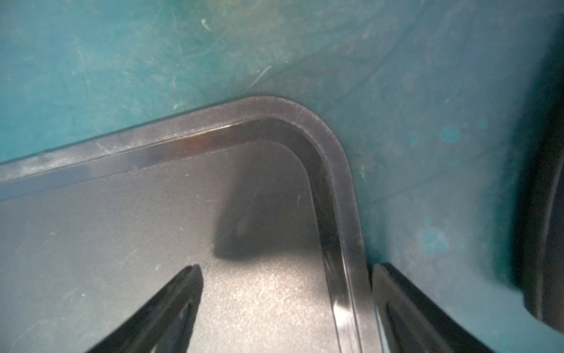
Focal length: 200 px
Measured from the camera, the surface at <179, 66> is 4.1 in away.
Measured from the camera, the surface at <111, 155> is 4.5 in away.
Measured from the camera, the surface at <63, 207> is 4.8 in away.
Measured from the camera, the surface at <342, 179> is 3.8 in away.
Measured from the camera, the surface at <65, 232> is 4.8 in away.
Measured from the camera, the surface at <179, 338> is 3.4 in away.
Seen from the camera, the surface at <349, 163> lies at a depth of 3.8 in.
